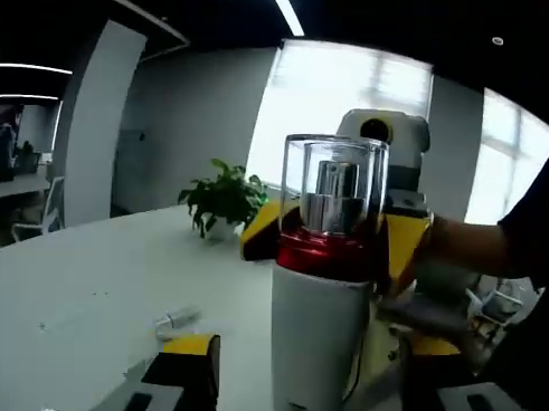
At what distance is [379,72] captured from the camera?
207.7 centimetres

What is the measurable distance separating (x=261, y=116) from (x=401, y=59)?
1706 millimetres

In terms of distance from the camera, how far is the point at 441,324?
4.011 ft

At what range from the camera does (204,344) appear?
0.299 feet

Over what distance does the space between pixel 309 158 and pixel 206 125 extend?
2.93 meters

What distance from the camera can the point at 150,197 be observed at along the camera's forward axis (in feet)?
9.90

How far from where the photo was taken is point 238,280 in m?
0.73

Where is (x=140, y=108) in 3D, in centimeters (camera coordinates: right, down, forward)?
(-209.7, -150.6, 299.9)

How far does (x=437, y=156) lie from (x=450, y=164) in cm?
16.1

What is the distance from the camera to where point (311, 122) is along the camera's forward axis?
7.828ft

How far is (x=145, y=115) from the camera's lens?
2.96 metres

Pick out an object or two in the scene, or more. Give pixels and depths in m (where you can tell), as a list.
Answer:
- white counter (60,286)
- clear cap (333,191)
- potted plant (223,199): 0.979 m
- red collar (329,254): 0.072 m
- small tube (179,321): 0.453 m

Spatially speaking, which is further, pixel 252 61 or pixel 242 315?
pixel 252 61

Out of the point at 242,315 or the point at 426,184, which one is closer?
the point at 242,315

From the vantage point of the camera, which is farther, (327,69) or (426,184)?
(327,69)

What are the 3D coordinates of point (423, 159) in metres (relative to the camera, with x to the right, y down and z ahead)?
(1.454, -0.505, 1.999)

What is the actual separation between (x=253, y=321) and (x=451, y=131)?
2.52 metres

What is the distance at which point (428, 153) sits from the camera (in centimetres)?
197.3
